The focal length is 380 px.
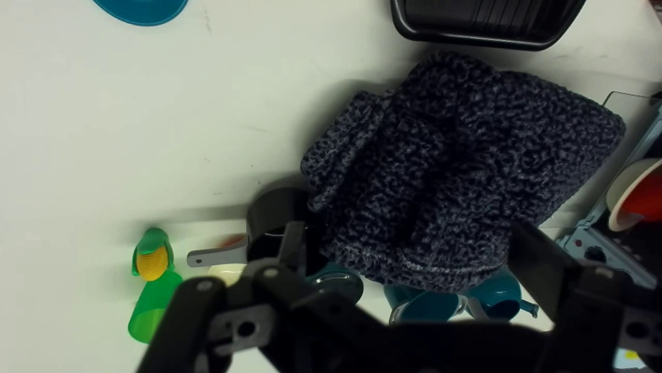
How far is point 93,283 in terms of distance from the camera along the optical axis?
0.559 metres

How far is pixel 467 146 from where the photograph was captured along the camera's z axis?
427 mm

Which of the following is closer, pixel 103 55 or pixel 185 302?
pixel 185 302

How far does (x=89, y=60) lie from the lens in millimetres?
393

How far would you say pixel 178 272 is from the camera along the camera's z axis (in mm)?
582

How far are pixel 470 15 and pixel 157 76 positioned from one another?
369 mm

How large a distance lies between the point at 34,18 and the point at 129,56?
0.271 ft

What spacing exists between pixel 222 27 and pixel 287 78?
0.089 metres

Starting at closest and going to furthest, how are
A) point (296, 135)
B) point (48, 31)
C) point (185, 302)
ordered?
point (185, 302)
point (48, 31)
point (296, 135)

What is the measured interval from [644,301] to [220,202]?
48.7 centimetres

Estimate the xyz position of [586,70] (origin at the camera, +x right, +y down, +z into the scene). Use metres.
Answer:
(0.367, -0.171, 0.551)

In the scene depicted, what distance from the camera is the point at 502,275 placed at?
75.6cm

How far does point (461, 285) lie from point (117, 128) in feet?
1.482

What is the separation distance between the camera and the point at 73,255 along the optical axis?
0.522 metres

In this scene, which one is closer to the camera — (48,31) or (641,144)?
(48,31)

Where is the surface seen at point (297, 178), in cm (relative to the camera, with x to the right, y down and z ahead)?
(-5.1, -1.3, 53.7)

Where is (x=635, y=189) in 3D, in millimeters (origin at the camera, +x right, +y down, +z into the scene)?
(503, 3, 631)

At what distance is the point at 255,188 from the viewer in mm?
530

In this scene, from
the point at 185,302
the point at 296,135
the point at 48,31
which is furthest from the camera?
the point at 296,135

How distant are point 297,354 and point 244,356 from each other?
2.407 feet

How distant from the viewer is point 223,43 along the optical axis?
1.359ft

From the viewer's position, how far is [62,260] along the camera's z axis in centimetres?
52.4

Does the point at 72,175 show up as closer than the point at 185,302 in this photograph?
No
